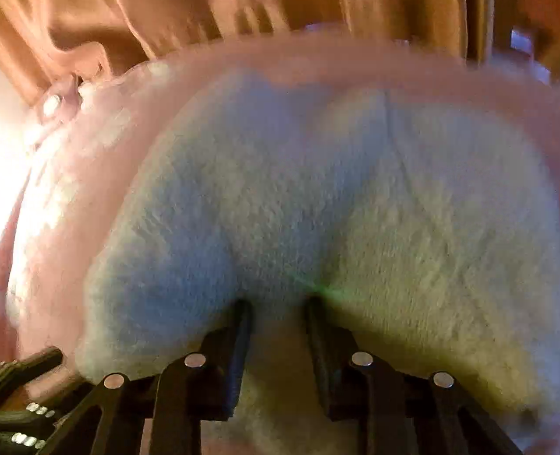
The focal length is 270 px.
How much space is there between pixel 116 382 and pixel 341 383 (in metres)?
0.071

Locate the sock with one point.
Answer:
(322,211)

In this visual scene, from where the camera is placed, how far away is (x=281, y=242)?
0.135 metres

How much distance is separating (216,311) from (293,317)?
1.47 inches

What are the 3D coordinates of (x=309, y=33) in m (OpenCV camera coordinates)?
(0.044, -0.306, 0.342)

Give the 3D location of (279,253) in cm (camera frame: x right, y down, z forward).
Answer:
(0.0, 1.3, 13.4)

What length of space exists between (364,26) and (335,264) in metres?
0.352

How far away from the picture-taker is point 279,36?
356 mm

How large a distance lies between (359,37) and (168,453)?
0.442 meters

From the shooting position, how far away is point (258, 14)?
325 mm

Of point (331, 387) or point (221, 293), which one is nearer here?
point (331, 387)

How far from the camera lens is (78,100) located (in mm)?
447

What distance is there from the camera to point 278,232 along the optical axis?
0.449ft

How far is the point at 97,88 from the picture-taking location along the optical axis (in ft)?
1.427

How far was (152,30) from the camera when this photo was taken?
32.5 cm

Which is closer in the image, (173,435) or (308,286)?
(173,435)

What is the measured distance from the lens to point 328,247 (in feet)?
0.438
